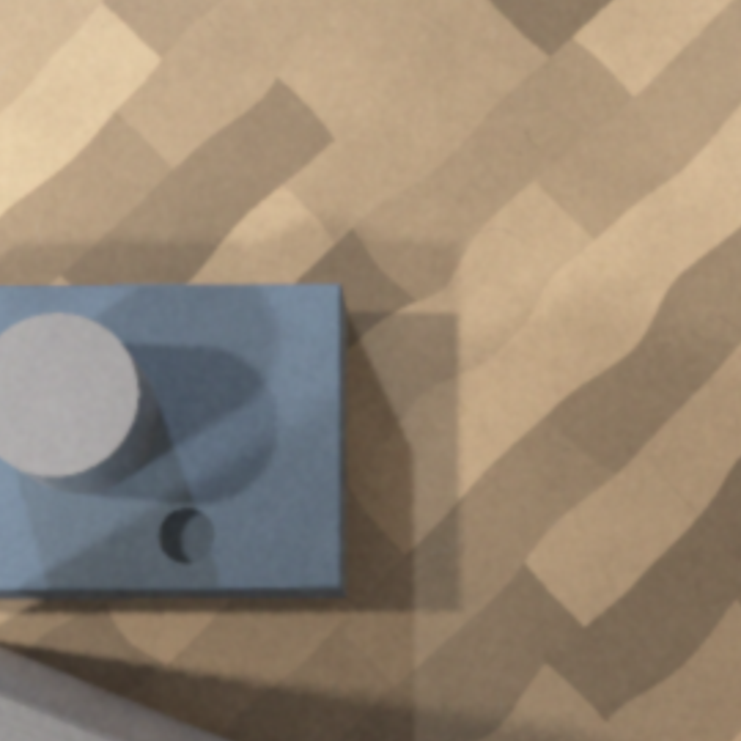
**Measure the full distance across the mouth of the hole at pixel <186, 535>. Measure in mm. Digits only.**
12

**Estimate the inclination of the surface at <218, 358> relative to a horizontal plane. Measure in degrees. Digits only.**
0

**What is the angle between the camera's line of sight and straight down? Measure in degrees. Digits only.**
12

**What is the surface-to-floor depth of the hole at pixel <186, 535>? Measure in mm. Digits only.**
5

